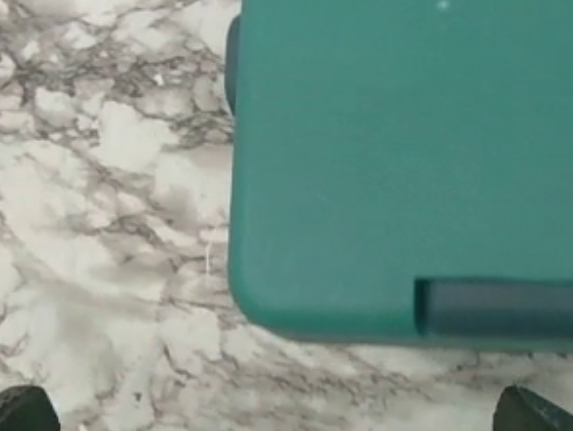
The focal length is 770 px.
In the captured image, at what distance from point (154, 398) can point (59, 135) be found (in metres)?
0.189

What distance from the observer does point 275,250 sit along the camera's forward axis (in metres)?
0.258

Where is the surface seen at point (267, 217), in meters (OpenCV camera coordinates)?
(-0.006, 0.001, 0.262)

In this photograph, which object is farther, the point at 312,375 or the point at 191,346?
the point at 191,346

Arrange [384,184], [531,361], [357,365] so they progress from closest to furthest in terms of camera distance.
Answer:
[384,184] → [531,361] → [357,365]

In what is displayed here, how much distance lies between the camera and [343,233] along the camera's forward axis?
0.817 feet

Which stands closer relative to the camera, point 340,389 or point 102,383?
point 340,389

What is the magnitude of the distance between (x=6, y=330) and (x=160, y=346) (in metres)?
0.123

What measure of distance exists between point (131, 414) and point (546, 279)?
1.003ft

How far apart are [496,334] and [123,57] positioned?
1.148ft

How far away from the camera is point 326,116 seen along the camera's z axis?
26.1cm

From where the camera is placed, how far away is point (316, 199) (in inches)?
10.06

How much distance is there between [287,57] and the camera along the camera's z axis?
27.2 cm

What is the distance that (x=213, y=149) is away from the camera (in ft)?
1.515

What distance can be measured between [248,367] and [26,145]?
22.7cm

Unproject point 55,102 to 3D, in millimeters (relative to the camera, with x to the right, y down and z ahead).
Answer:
(-153, -74, 522)

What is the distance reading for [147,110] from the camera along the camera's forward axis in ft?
1.602

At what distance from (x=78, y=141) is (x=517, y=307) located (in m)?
0.358

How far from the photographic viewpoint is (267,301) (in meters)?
0.256

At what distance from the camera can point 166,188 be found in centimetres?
47.1

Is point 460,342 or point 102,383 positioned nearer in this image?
point 460,342

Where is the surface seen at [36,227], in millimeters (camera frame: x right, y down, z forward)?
(-166, 8, 511)

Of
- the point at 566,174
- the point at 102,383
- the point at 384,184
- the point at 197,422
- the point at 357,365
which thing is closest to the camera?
the point at 566,174
